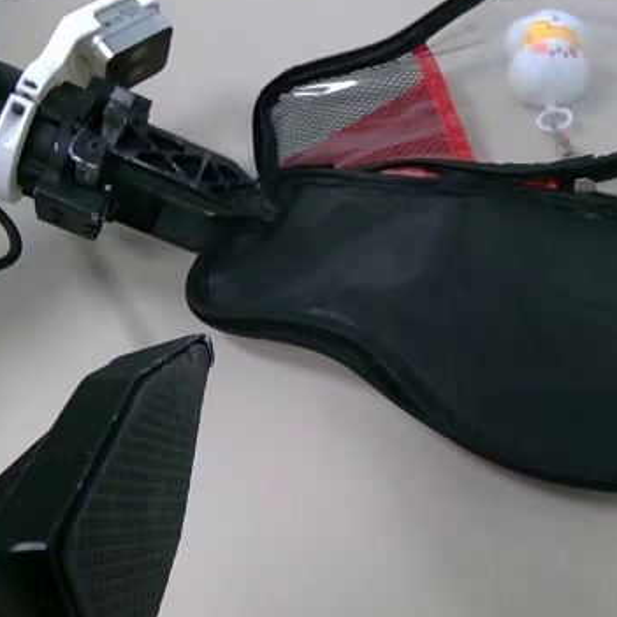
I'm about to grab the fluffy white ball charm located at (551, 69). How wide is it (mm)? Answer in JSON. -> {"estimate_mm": 49}
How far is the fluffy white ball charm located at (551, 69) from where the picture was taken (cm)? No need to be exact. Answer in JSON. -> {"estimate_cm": 42}
